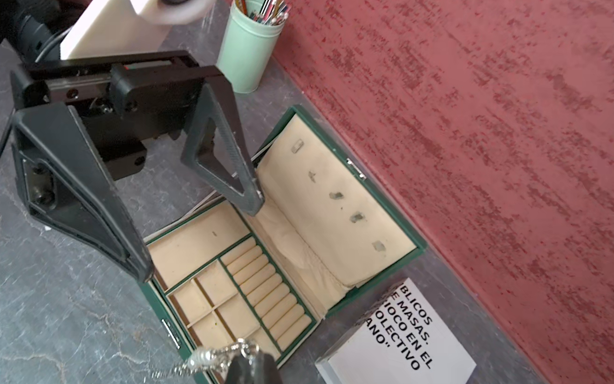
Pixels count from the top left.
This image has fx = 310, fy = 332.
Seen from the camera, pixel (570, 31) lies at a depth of 20 inches.
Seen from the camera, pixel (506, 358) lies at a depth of 26 inches.
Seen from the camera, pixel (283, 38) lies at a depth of 31 inches.
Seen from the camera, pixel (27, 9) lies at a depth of 6 inches.
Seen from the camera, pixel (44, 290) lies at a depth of 14 inches.
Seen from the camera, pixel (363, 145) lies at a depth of 30 inches.
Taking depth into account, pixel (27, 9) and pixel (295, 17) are 27 inches apart.
